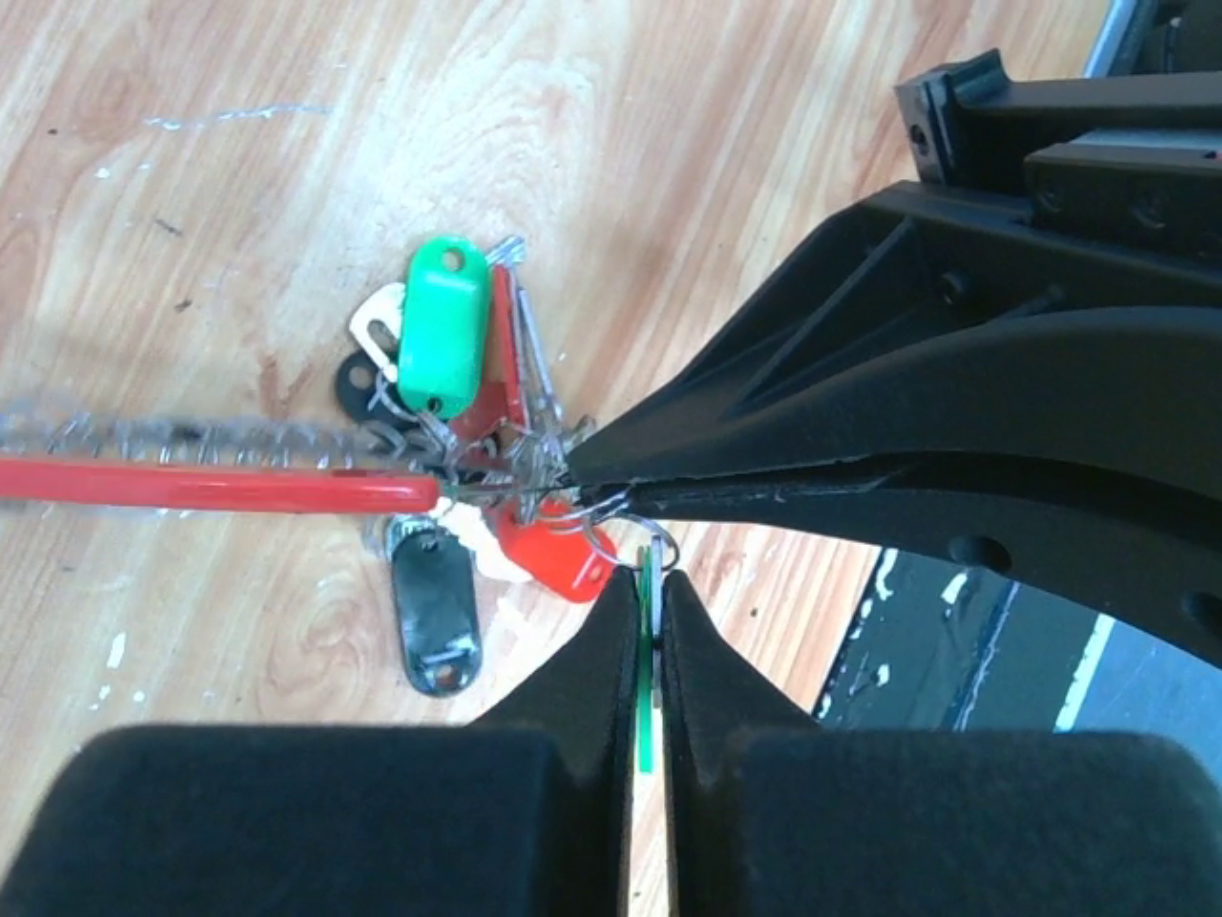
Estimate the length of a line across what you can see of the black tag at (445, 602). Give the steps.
Actual size ≈ 2.2 cm
Opposite edges: (395, 610), (476, 598)
Size in pixels = √((476 − 395)² + (610 − 598)²) = 82 px
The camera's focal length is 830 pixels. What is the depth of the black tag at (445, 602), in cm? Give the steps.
Depth = focal length × actual size ÷ size in pixels = 830 × 2.2 ÷ 82 = 22.3 cm
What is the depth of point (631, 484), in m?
0.158
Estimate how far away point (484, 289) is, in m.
0.222
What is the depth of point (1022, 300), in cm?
12.0
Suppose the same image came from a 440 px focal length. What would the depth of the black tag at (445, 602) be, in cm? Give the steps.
Depth = focal length × actual size ÷ size in pixels = 440 × 2.2 ÷ 82 = 11.8 cm
